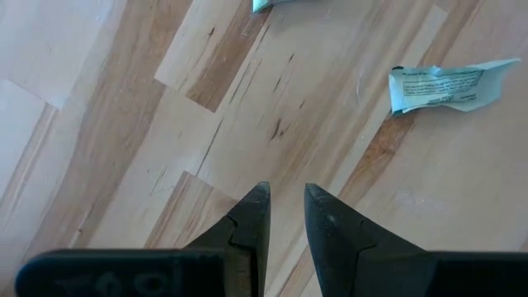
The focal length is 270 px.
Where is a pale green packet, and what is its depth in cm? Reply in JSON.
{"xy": [463, 87], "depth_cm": 14.1}
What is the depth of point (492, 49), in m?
0.147
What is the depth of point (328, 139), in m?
0.158
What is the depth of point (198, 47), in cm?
15.9
